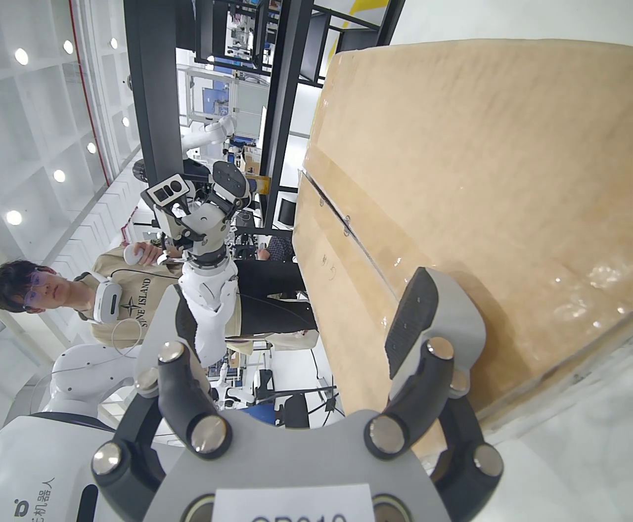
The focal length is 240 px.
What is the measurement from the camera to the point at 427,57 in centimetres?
10.9

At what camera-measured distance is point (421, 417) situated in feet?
0.199

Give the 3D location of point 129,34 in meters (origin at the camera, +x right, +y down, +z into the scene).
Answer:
(-0.346, -0.455, 0.426)

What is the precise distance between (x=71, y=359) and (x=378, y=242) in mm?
587

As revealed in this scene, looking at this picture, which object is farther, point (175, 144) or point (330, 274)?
point (175, 144)

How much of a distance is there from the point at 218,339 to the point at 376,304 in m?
0.481

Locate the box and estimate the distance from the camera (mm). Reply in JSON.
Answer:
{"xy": [470, 173], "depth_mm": 89}

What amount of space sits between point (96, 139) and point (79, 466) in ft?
20.071

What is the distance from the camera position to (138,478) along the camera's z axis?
0.192 feet

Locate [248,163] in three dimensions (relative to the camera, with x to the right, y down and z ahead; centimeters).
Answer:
(-36.1, -62.2, 150.5)

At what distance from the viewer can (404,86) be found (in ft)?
0.417

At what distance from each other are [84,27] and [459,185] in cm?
636.7

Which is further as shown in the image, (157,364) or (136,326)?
(136,326)

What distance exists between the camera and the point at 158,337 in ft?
0.282

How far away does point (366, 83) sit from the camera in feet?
0.545

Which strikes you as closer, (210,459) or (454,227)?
(210,459)

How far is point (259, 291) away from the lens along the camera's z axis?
923 mm

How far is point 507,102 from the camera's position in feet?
0.245
